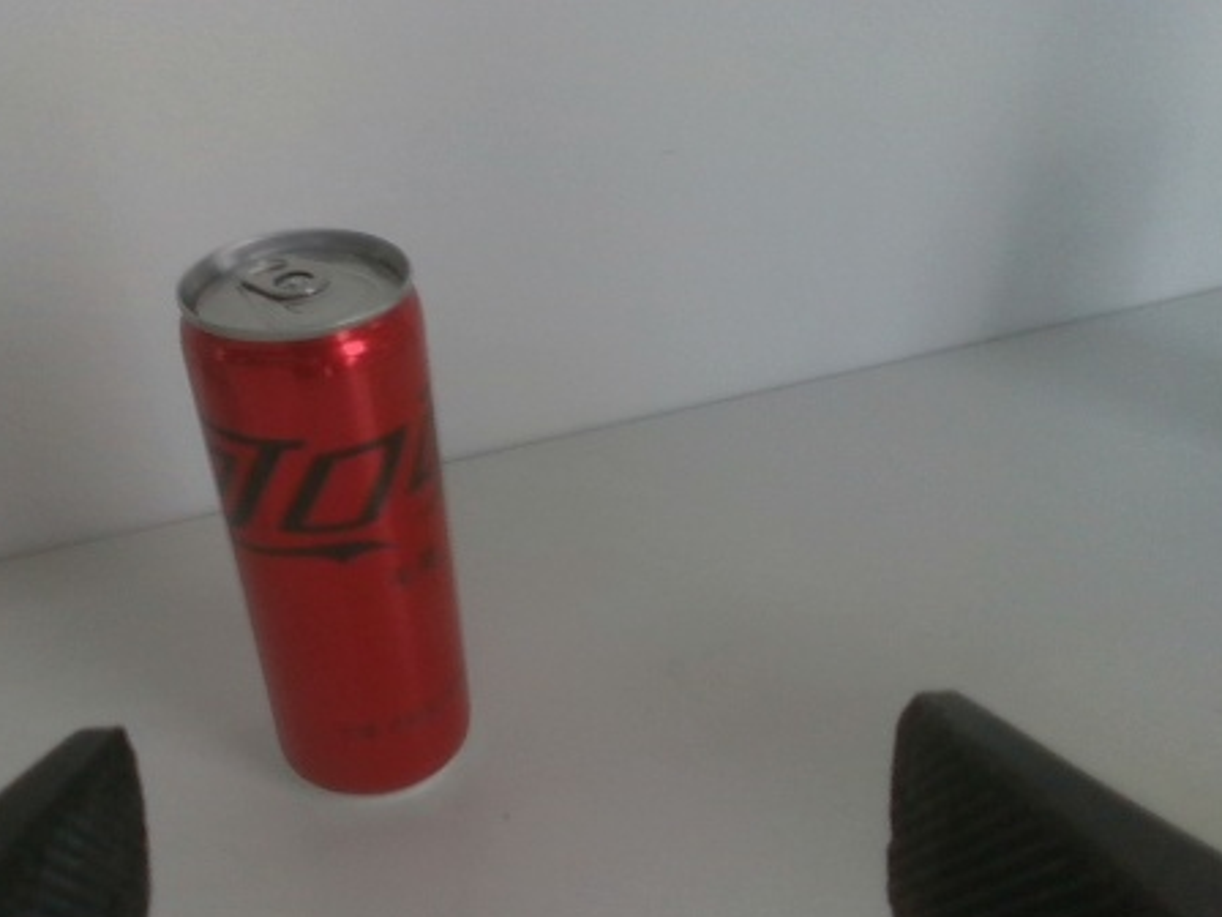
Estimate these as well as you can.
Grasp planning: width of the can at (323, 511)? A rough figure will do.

5 centimetres

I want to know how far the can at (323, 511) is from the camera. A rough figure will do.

28 centimetres

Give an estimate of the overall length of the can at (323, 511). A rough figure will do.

15 centimetres

